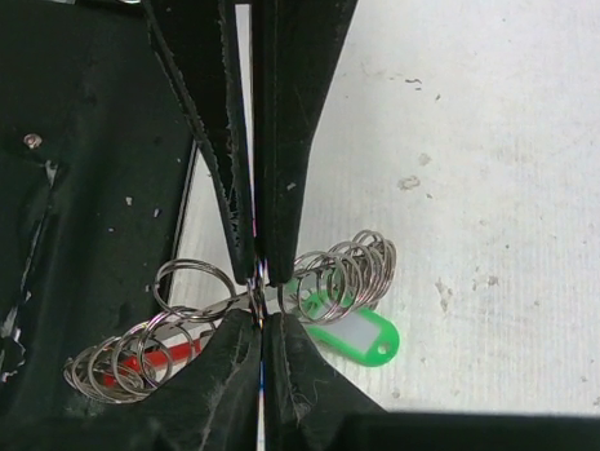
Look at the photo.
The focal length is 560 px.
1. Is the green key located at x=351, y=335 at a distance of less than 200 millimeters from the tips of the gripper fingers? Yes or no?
yes
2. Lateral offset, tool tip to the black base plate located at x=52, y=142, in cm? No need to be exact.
11 centimeters to the left
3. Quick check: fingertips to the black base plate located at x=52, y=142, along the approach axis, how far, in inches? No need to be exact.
about 6 inches
